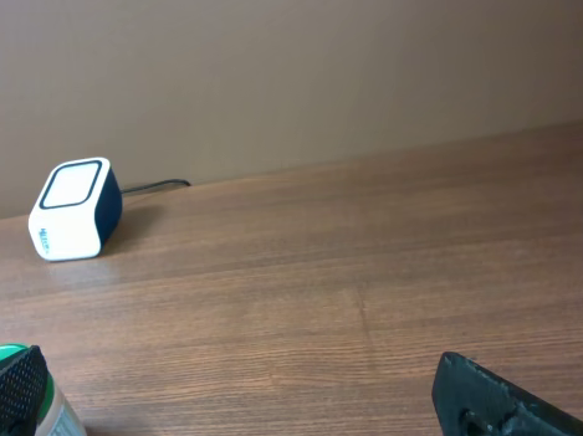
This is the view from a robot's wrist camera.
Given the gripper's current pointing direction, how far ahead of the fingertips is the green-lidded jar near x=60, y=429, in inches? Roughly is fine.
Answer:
Approximately 3 in
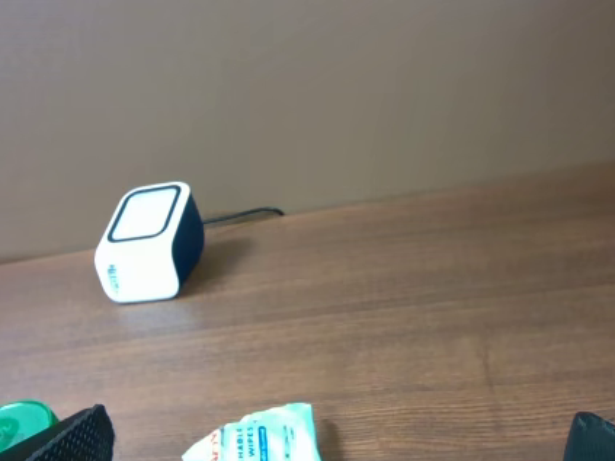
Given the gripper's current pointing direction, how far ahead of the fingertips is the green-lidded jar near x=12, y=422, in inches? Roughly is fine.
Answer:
Approximately 4 in
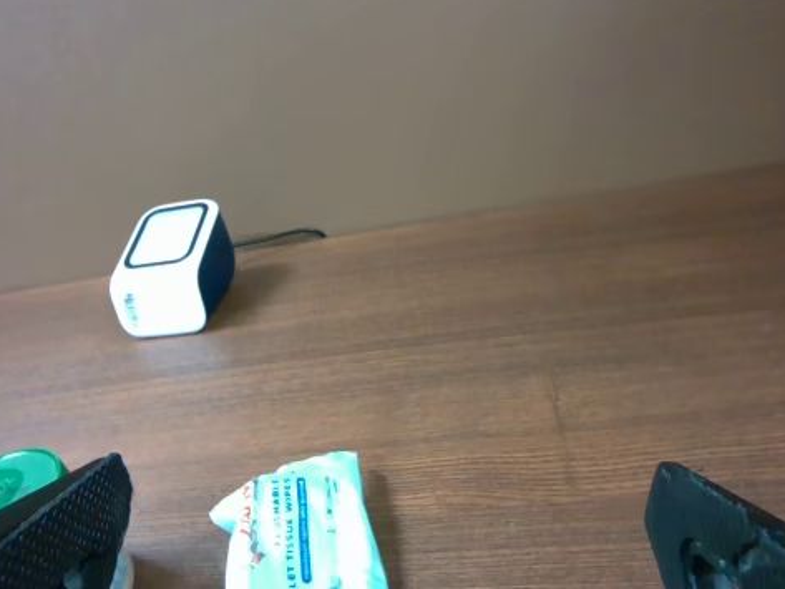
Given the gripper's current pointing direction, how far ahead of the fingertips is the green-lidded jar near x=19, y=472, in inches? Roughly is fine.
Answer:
Approximately 4 in
